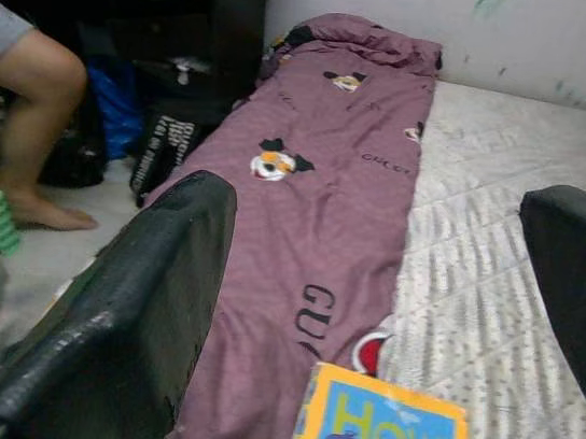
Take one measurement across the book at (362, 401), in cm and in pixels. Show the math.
Actual span ≈ 15.0 cm
Opposite edges: (304, 401), (446, 401)
Apparent span = 446 − 304 = 142 px
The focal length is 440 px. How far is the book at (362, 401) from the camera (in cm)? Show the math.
Depth = focal length × actual span ÷ apparent span = 440 × 15.0 ÷ 142 = 46.5 cm
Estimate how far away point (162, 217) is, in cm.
7.2
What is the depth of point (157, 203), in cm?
7.6
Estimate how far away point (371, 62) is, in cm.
132.9
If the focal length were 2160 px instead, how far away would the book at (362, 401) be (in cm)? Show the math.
Depth = focal length × actual span ÷ apparent span = 2160 × 15.0 ÷ 142 = 228.2 cm
